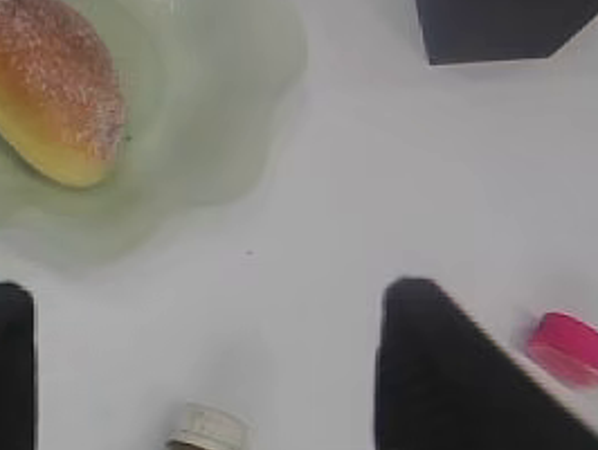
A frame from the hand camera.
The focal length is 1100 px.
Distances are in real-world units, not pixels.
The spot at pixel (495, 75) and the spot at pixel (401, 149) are 7.2 centimeters apart.
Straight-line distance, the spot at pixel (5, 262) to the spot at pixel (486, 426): 46.4 centimeters.
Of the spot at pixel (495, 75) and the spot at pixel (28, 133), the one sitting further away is the spot at pixel (495, 75).
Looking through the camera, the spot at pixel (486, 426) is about 9.3 centimeters away.
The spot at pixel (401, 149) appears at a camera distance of 59.1 centimeters.
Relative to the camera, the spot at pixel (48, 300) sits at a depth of 53.0 centimeters.
